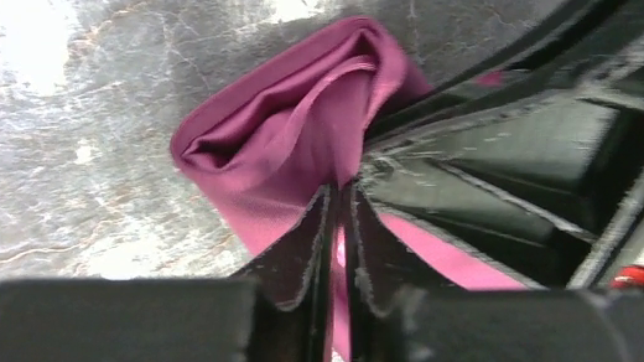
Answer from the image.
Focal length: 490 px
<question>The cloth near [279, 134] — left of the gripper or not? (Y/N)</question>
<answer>Y</answer>
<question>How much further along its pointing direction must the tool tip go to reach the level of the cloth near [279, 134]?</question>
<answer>I'd say 0.01 m.</answer>
